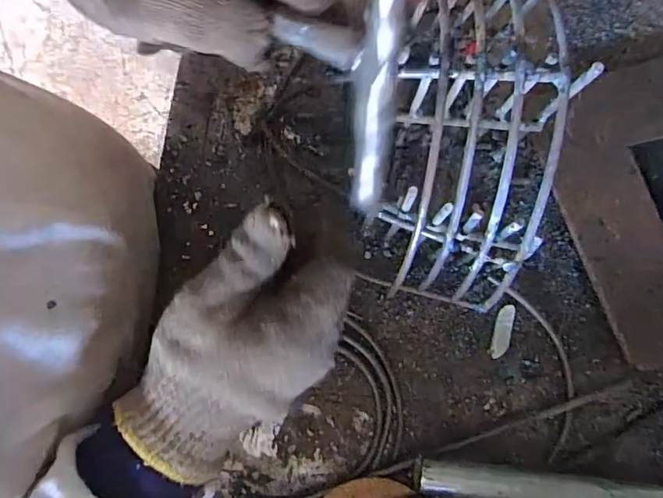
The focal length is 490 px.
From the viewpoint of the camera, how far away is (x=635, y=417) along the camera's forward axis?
35.1 centimetres

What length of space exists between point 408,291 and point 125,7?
0.830ft

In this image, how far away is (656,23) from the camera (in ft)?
1.337

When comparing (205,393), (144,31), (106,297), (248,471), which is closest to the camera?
(144,31)

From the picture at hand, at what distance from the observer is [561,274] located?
37.4cm

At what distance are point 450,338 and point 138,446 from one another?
226 mm

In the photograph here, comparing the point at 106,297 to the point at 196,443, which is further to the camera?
the point at 106,297

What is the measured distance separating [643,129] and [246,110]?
308mm

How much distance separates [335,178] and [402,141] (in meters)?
0.061

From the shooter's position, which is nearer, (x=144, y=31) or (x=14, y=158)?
(x=144, y=31)

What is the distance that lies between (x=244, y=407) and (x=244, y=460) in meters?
0.126

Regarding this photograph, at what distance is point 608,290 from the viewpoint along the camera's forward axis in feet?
1.160

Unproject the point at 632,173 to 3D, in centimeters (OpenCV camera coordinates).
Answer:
(22.7, -5.7, 36.8)

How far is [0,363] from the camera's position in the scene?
21.5 cm

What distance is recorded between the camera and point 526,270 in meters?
0.376

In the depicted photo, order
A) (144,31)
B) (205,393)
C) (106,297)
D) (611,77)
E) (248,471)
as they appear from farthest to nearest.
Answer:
(611,77), (248,471), (106,297), (205,393), (144,31)

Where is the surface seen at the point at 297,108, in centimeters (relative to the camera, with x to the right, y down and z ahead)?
(-2.7, -11.0, 38.4)

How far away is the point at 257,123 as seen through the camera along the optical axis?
1.255 ft

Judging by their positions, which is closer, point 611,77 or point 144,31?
point 144,31

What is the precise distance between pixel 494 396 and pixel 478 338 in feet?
0.140

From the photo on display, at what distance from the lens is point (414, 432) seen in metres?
0.350

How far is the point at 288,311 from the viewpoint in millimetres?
235

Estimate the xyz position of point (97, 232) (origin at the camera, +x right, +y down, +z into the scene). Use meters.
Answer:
(-0.126, -0.009, 0.264)
